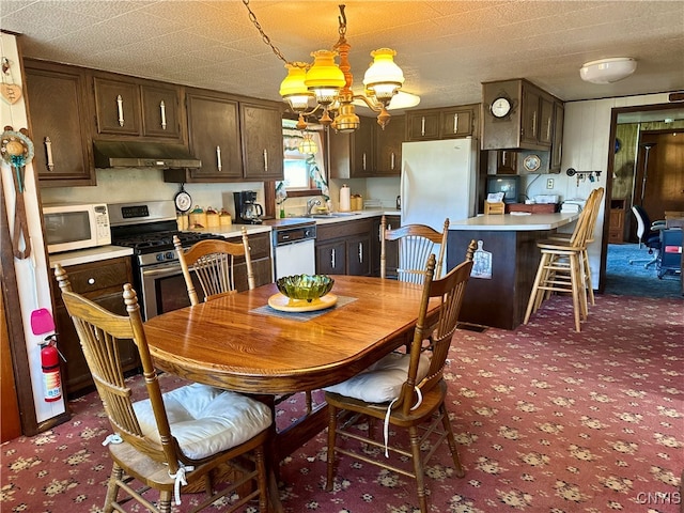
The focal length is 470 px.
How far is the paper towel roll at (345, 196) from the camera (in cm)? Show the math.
Edges: (345, 184), (344, 212)
True size ≈ 34.9 cm
Apparent size = √((345 − 344)² + (212 − 184)²) = 28 px
Depth = focal length × true size / apparent size = 470 × 34.9 / 28 = 585.8 cm
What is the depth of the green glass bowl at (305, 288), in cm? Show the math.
Edges: (276, 283), (333, 286)
True size ≈ 24.7 cm
Apparent size = √((333 − 276)² + (286 − 283)²) = 57 px
Depth = focal length × true size / apparent size = 470 × 24.7 / 57 = 203.7 cm
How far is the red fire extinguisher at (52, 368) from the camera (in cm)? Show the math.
Edges: (49, 335), (53, 401)
True size ≈ 36.1 cm
Apparent size = √((53 − 49)² + (401 − 335)²) = 66 px
Depth = focal length × true size / apparent size = 470 × 36.1 / 66 = 257.1 cm
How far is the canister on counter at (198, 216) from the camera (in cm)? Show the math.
Edges: (197, 205), (197, 228)
True size ≈ 20.3 cm
Apparent size = 228 − 205 = 23 px
Depth = focal length × true size / apparent size = 470 × 20.3 / 23 = 414.8 cm
